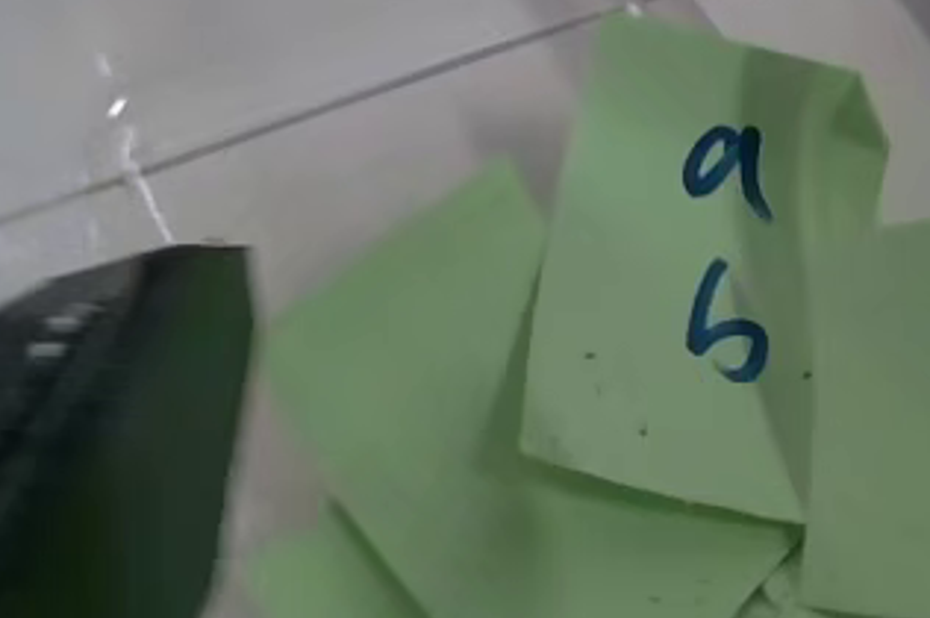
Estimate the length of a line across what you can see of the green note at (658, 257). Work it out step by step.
Physical span ≈ 4.1 cm
Endpoints: (552, 232), (806, 293)
Apparent span = √((806 − 552)² + (293 − 232)²) = 261 px
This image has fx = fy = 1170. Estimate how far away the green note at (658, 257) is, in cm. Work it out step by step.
Distance from the camera = focal length × physical span / apparent span = 1170 × 4.1 / 261 = 18.4 cm
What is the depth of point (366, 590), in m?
0.160
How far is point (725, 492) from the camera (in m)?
0.162
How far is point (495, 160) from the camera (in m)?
0.200
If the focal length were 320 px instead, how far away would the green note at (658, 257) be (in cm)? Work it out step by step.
Distance from the camera = focal length × physical span / apparent span = 320 × 4.1 / 261 = 5.0 cm
